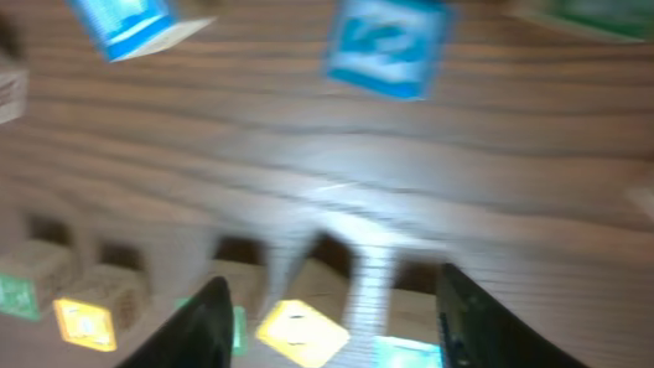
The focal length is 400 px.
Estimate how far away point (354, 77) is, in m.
0.130
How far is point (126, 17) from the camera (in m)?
0.140
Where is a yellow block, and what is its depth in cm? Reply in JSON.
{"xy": [297, 331], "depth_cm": 17.7}
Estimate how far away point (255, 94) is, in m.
0.173
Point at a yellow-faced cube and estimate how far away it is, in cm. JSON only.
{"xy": [99, 306], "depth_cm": 20.3}
